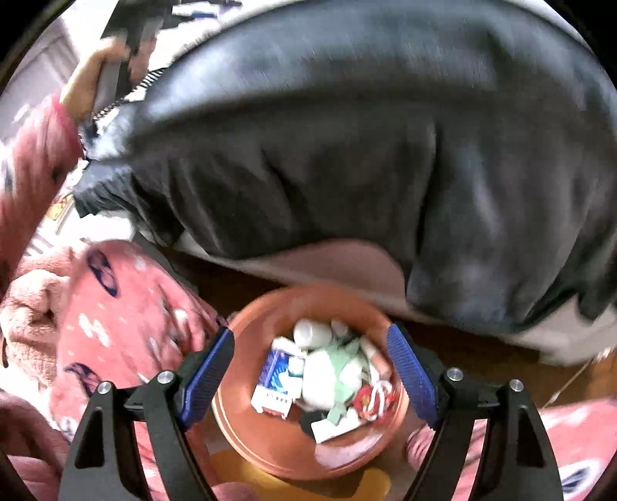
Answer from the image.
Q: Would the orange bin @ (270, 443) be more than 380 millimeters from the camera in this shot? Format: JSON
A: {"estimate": false}
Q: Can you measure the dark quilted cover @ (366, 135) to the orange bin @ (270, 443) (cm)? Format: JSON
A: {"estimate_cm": 33.4}
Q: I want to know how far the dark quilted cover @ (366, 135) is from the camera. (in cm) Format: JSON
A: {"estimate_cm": 10.5}
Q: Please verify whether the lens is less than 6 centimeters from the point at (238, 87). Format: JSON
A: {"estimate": false}
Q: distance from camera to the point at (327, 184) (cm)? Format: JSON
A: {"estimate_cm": 15.9}
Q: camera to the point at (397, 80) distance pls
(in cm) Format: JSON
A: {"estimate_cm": 7.4}
